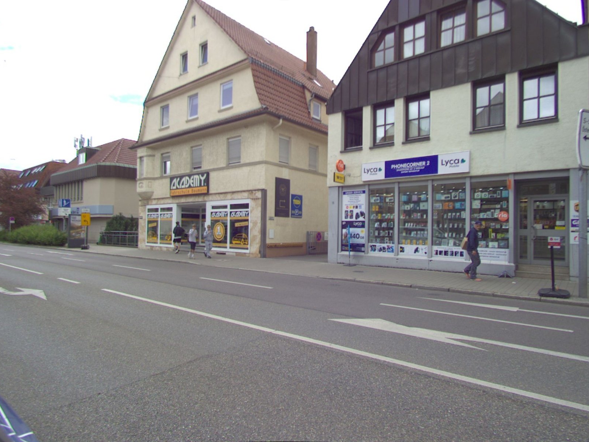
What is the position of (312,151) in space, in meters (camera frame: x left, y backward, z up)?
(-1.05, -21.69, 4.01)

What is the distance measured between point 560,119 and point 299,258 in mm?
12456

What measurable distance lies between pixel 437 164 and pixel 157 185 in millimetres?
18470

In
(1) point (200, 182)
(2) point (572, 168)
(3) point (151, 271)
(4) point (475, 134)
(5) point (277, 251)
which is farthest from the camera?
(1) point (200, 182)

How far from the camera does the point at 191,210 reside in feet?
83.2

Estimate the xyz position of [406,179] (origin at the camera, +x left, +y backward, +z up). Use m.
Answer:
(-4.11, -13.61, 1.50)

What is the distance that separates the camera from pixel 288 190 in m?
19.6

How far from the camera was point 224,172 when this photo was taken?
20227mm

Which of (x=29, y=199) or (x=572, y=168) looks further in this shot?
(x=29, y=199)

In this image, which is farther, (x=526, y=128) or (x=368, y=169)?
(x=368, y=169)

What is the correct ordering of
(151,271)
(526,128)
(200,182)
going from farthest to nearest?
1. (200,182)
2. (151,271)
3. (526,128)

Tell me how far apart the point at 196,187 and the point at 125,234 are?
16.8 meters

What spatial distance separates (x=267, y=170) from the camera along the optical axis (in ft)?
60.5

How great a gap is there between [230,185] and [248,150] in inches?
83.8

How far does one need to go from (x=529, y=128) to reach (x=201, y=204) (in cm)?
1642

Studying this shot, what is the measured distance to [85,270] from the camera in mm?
13188

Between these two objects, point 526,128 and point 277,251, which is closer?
point 526,128

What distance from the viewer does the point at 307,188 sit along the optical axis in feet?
68.9

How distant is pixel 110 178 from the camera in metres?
38.1

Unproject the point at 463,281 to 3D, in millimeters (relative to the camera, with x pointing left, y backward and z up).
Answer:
(-4858, -10684, -1694)

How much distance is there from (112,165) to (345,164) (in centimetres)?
3116

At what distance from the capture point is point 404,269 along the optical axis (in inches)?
534

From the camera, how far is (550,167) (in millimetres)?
10873
